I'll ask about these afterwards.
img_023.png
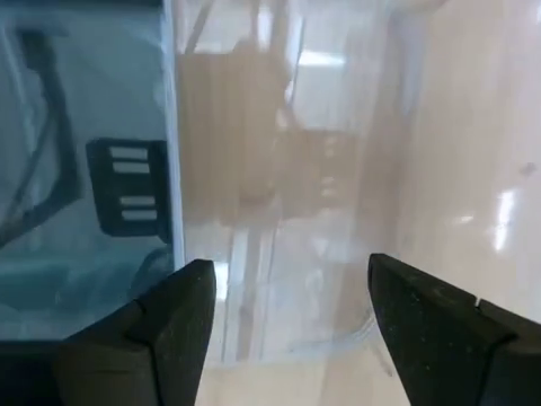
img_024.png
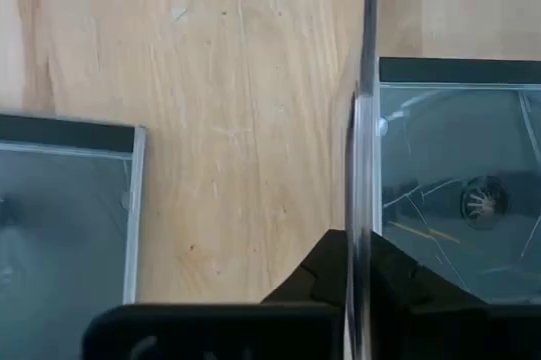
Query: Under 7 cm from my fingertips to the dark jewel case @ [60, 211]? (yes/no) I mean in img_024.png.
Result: no
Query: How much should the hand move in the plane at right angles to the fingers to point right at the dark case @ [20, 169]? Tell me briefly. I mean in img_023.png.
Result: 9.6 cm left and 2.1 cm up, roughly.
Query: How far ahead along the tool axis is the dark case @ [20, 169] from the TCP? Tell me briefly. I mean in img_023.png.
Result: Looks like 2.9 cm.
